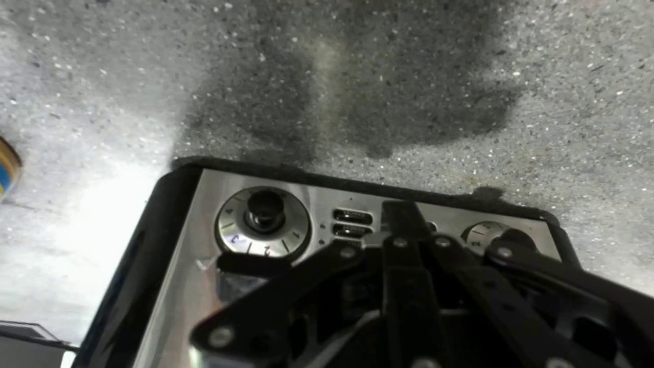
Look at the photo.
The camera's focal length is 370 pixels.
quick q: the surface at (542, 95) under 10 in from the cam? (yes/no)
yes
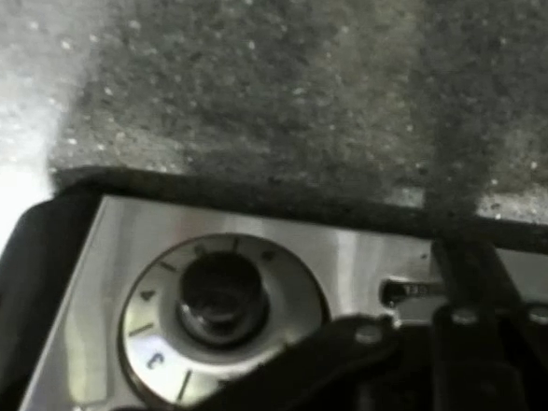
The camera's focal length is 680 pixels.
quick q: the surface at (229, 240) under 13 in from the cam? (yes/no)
yes
